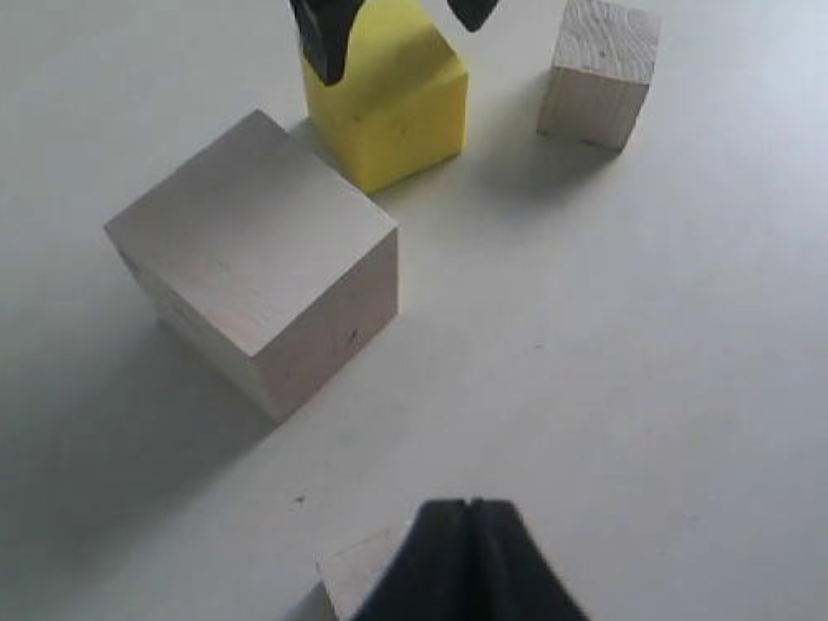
<question>If a scanner moves across this frame left to right, which of the yellow cube seen at (x=391, y=120) or the small wooden cube seen at (x=255, y=249) gets scanned earlier?</question>
<answer>The small wooden cube</answer>
<question>If a robot misplaced the yellow cube seen at (x=391, y=120) onto the small wooden cube seen at (x=255, y=249)'s location, which direction in the image fixes it, left or right?</question>
<answer>Right</answer>
<question>In pixel coordinates with the origin at the top-left and y increasing downward, which has the smaller y value: the small wooden cube seen at (x=255, y=249) or the yellow cube seen at (x=391, y=120)?</question>
<answer>The yellow cube</answer>
